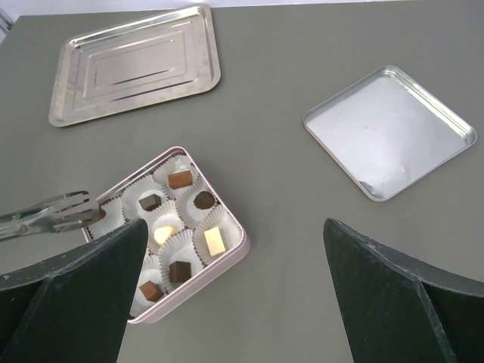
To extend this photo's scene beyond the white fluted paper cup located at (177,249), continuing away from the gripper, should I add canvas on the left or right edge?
left
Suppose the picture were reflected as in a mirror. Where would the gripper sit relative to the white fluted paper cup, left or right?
left
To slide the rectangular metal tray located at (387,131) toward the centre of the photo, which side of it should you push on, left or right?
right
